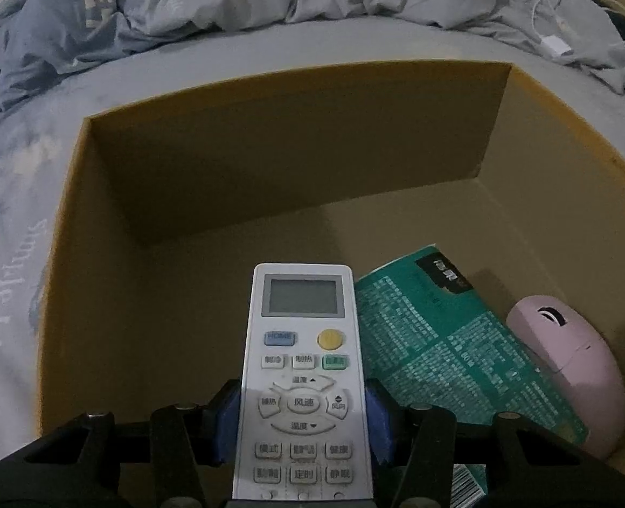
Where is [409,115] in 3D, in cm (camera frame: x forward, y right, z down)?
(26.4, 6.7, -9.8)

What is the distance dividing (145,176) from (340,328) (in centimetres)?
16.5

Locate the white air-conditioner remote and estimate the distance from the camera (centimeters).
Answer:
(302, 384), 12.9 centimeters

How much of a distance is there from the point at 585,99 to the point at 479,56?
0.20 meters

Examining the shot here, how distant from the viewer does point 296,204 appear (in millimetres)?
298

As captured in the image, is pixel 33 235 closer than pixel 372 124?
No

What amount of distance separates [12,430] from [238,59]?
56.2 centimetres

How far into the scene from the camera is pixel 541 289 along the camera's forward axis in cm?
25.5

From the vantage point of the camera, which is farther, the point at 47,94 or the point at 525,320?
the point at 47,94

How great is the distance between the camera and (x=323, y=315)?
14.9 cm

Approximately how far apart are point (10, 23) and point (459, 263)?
980 millimetres

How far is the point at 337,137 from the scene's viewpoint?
0.26 meters

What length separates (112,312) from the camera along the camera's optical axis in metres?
0.18

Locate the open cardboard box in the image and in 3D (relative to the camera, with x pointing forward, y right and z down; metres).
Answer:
(67, 271), at (0.137, -0.096, 0.005)

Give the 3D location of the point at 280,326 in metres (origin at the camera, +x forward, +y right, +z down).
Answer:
(0.145, -0.012, 0.027)

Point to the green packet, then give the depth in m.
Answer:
(452, 347), 0.170 m

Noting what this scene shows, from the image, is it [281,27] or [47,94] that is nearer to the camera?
[47,94]

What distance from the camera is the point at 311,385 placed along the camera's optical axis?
0.13 m

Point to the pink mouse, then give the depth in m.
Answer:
[570, 368], 0.183 m

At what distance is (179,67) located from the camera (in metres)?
0.56

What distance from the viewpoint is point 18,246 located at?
0.30 meters
